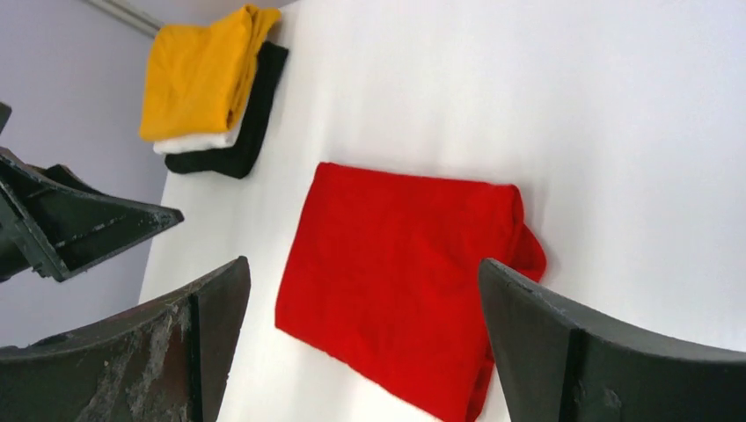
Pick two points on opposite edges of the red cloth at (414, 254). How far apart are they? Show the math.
Real size ~ 20.3 cm
Endpoints: (361, 373), (448, 179)
Size in the image = sqrt((448 - 361)**2 + (373 - 179)**2) = 213 px
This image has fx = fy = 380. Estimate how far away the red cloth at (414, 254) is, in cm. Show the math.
Distance = focal length * real size / size in the image = 380 * 20.3 / 213 = 36.2 cm
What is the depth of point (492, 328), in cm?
13.2
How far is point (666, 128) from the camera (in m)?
0.28
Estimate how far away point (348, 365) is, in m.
0.37
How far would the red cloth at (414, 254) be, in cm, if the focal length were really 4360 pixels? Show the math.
Distance = focal length * real size / size in the image = 4360 * 20.3 / 213 = 415.5 cm
